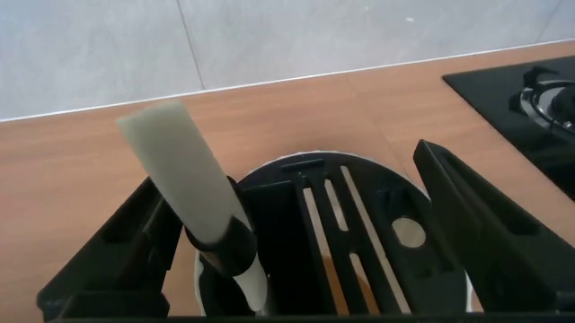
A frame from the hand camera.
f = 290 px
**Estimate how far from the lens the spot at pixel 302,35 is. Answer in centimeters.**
The image puts the spot at pixel 302,35 at a depth of 59.5 centimeters.

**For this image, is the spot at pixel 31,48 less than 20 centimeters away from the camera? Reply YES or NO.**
NO

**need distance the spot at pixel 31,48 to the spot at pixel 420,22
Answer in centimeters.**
distance from the spot at pixel 31,48 to the spot at pixel 420,22 is roughly 76.8 centimeters

